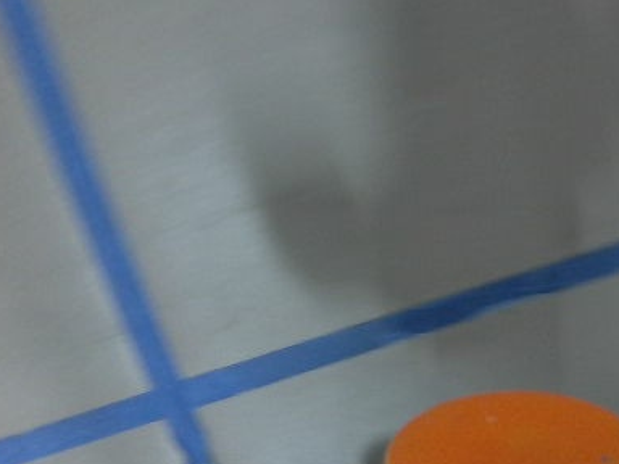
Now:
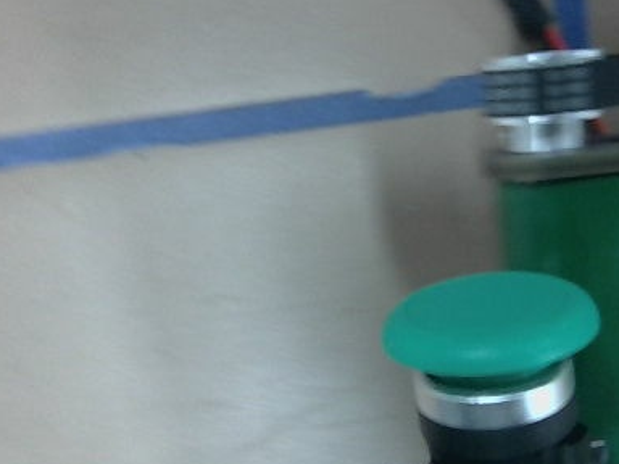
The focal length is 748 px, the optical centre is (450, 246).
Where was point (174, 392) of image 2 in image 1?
out of view
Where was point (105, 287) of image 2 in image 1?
out of view
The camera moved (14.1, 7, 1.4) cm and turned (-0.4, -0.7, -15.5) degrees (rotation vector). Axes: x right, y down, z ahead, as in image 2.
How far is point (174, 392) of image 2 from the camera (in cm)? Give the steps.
Match in image 1: out of view, so can't triangulate
Estimated depth ≈ 24.7 cm
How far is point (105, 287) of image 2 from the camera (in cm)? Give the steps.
Match in image 1: out of view, so can't triangulate
Estimated depth ≈ 23.6 cm
